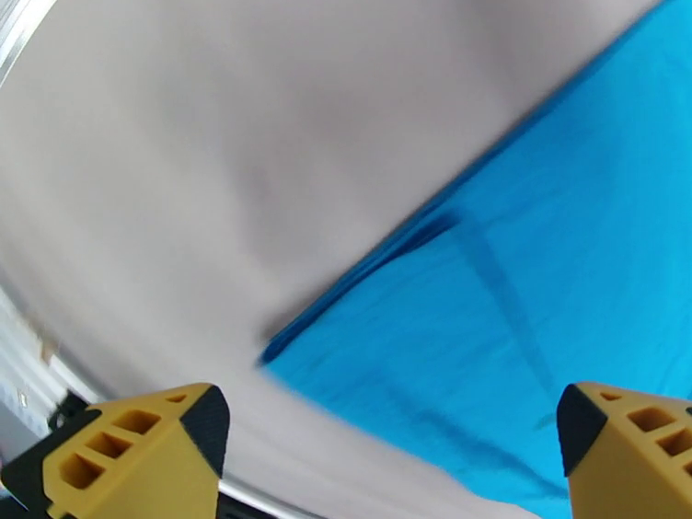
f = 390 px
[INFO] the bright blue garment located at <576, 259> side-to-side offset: 4 inches to the right
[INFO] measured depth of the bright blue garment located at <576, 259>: 7 inches
